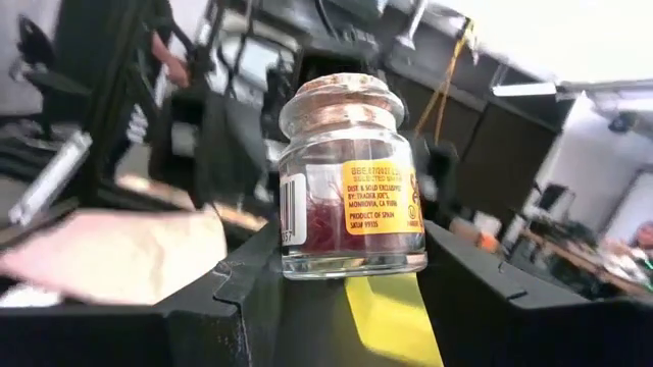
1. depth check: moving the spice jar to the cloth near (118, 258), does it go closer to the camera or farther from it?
Farther.
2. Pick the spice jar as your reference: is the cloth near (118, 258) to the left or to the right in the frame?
Left.
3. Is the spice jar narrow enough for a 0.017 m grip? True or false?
False.
